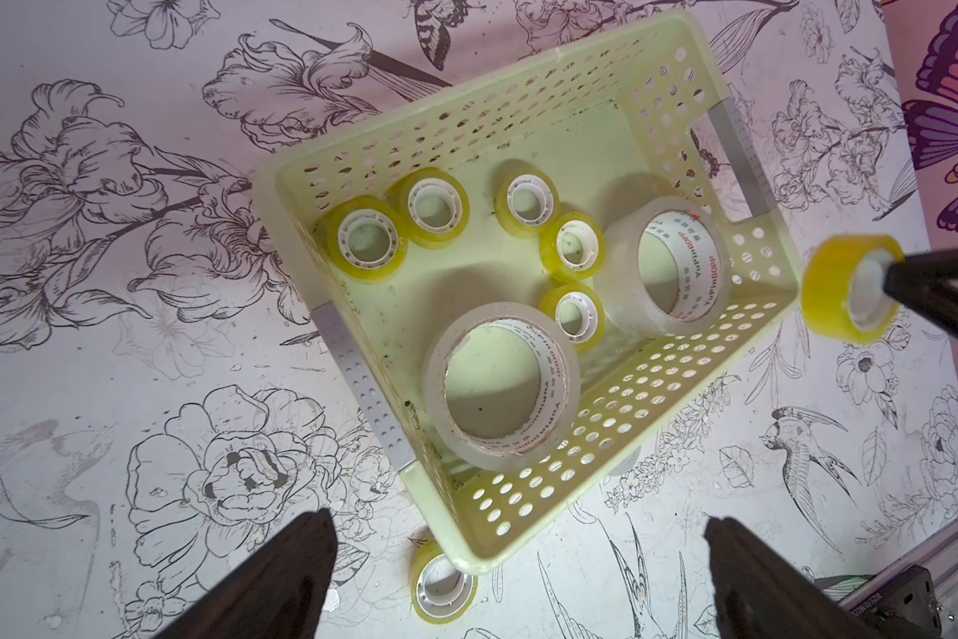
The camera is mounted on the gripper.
Measured across, the small yellow roll near (571,243) comes to 5.0 cm.
The distance separating the yellow tape roll near (849,309) and the small yellow roll near (571,243) is roughly 18.0 cm.
The nearer to the camera, of the small yellow roll near (571,243) and the yellow tape roll near (849,309), is the yellow tape roll.
